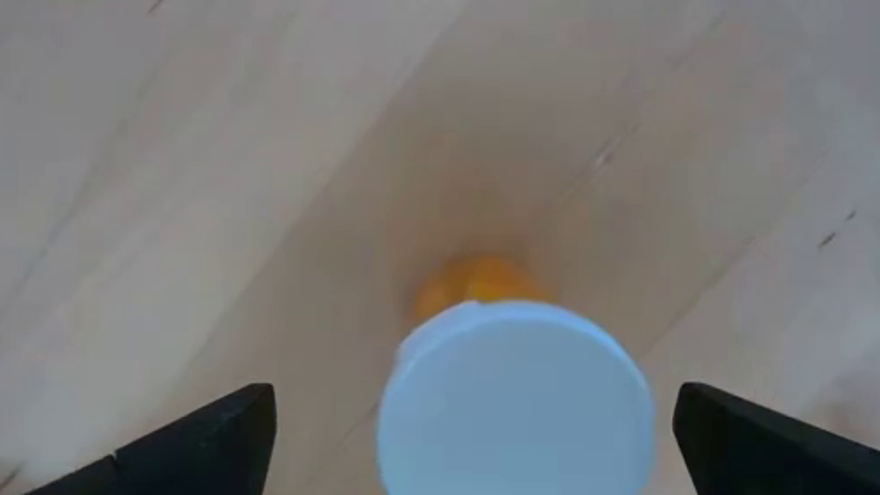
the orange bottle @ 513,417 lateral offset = right by 0.5 centimetres
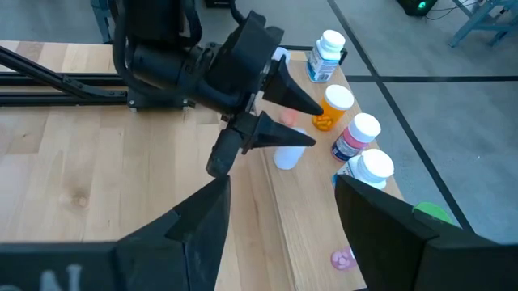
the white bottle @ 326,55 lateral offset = right by 10.2 centimetres
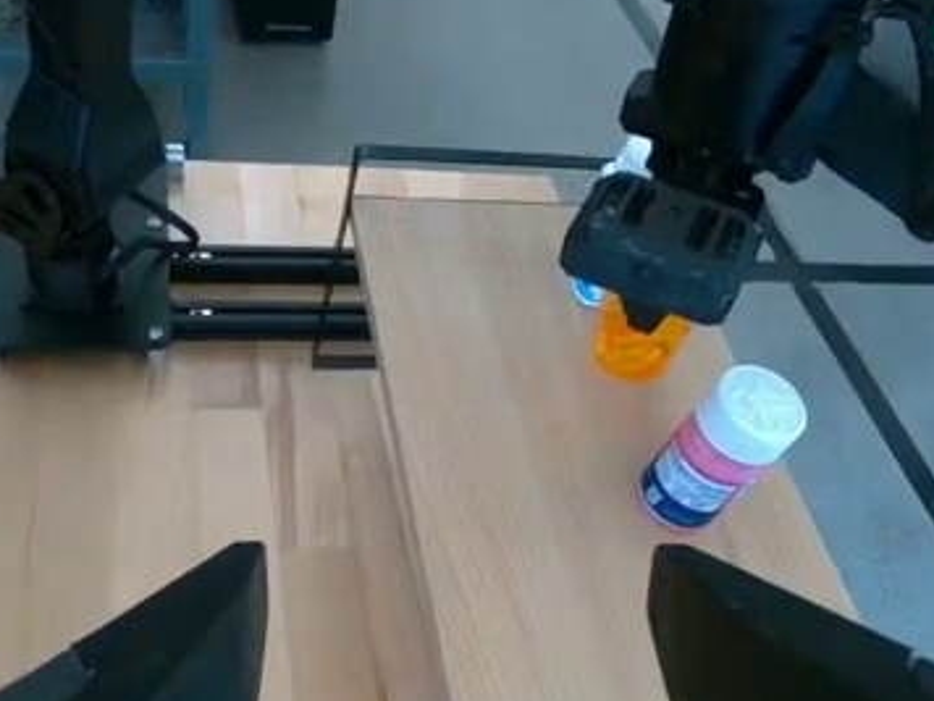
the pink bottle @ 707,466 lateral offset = right by 13.0 centimetres
